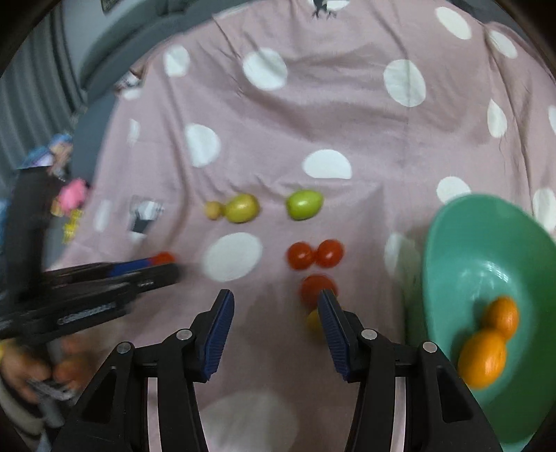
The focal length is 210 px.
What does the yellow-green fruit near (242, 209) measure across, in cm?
4.6 cm
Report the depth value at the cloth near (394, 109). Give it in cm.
22.5 cm
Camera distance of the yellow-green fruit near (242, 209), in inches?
10.2 in
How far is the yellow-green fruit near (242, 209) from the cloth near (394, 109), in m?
0.254 m
